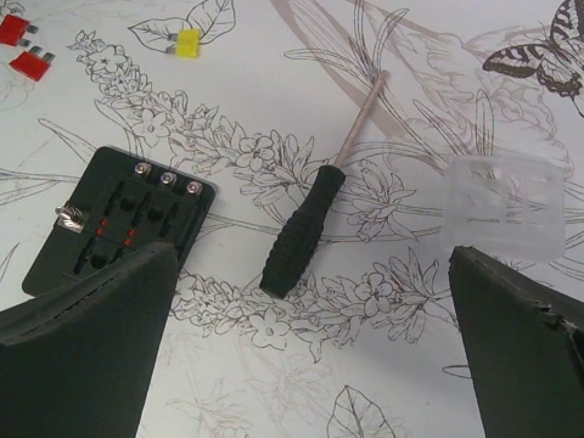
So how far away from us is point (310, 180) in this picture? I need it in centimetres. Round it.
26 cm

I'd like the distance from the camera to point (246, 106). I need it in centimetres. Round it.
28 cm

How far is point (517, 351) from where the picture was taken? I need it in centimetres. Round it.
10 cm

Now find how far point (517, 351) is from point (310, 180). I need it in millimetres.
175 mm

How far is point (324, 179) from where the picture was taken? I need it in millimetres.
251 mm

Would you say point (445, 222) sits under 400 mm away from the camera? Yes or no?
Yes

